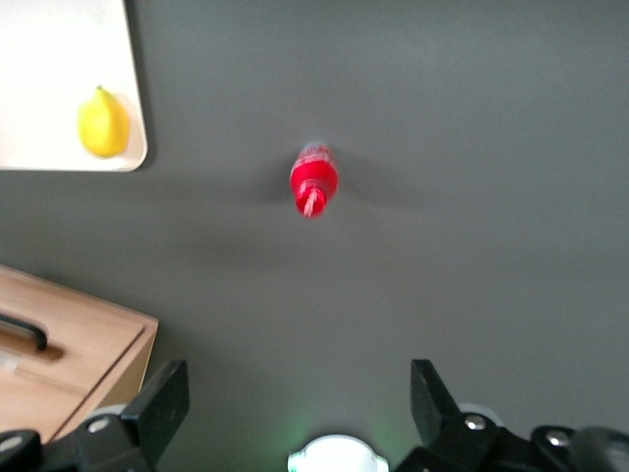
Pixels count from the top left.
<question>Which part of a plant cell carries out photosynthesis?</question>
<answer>The chloroplast</answer>
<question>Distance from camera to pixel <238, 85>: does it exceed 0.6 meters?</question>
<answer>no</answer>
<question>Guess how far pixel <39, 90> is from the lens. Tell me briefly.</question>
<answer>About 0.470 meters from the camera.</answer>
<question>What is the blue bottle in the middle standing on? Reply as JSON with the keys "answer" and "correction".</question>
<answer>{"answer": "a grey surface", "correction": "the bottle is red, not blue"}</answer>
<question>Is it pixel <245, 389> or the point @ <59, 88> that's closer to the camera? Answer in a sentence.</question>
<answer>The point @ <59, 88> is nearer.</answer>
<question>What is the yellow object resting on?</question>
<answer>The yellow object is resting on a white tray.</answer>
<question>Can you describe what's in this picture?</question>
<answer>A grey surface seen from above holds a red bottle, a yellow fruit-like object on a white tray and a wooden box with a black handle, with black gripper parts along the bottom edge.</answer>
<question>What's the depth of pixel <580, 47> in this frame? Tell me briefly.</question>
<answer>0.437 meters or so.</answer>
